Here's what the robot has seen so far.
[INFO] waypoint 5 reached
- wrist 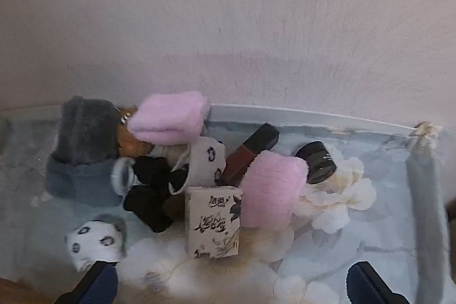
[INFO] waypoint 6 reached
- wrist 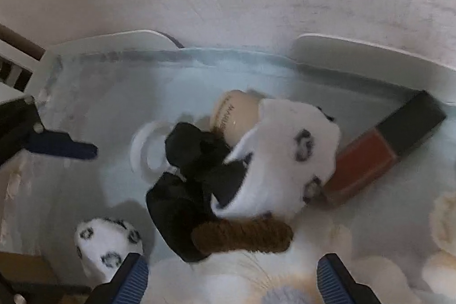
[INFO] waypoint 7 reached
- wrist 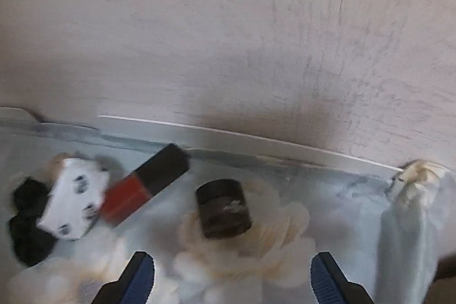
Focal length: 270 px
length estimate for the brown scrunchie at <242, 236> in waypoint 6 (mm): 48
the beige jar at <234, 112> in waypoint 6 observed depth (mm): 133
